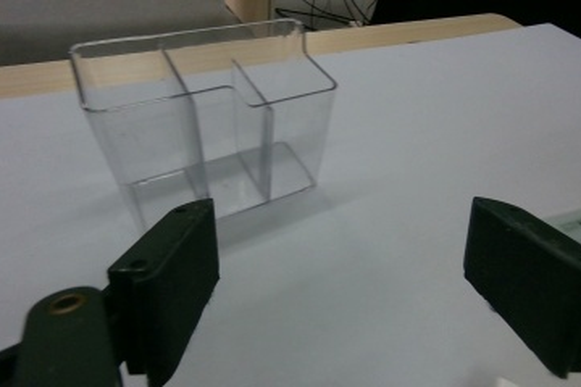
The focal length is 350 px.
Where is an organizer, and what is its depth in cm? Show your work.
Location: (207, 100)
Opposite edges: (97, 140), (333, 97)
Size in the image = √((333 − 97)² + (140 − 97)²) = 240 px
True size ≈ 12.8 cm
Distance from the camera = focal length × true size ÷ size in the image = 350 × 12.8 ÷ 240 = 18.7 cm
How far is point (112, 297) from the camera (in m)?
0.064
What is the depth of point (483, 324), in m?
0.209
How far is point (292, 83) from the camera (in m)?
0.233
